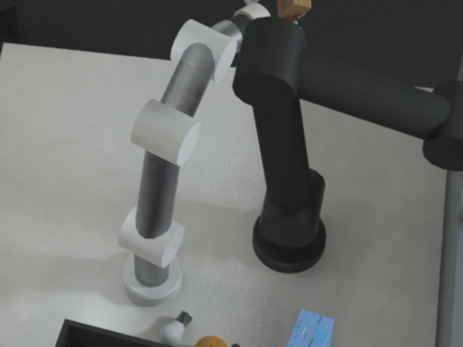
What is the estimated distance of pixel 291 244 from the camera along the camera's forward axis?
3.667m

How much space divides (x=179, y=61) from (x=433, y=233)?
0.631 m

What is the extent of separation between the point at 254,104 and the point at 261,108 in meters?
0.046

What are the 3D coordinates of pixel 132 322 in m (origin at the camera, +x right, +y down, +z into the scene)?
(-0.183, 0.276, 3.682)

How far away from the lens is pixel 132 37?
4762 millimetres

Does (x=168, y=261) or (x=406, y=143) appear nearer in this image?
(x=168, y=261)

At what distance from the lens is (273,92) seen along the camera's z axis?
10.673 feet

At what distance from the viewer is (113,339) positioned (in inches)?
139.42

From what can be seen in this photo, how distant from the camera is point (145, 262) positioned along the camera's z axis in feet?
11.823

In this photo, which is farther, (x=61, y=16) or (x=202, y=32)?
(x=61, y=16)

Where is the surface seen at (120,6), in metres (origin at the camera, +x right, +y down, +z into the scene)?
(-0.269, -0.404, 4.808)

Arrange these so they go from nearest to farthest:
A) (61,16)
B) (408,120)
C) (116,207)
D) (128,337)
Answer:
1. (408,120)
2. (128,337)
3. (116,207)
4. (61,16)

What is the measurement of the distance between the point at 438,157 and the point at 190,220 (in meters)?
0.623

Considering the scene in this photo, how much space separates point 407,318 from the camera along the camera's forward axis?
3.699 metres

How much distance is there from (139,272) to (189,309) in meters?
0.126

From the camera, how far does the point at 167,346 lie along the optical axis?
11.561 feet

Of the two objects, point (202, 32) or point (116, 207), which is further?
point (116, 207)

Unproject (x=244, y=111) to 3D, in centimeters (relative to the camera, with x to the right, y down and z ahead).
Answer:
(2.5, -12.2, 393.0)

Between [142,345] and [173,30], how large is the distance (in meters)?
1.404

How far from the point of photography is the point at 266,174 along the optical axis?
3.531 meters

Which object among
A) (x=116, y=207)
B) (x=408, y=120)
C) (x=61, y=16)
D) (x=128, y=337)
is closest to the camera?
(x=408, y=120)

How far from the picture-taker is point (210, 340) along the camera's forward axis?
359.9cm

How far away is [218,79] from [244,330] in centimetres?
47.1
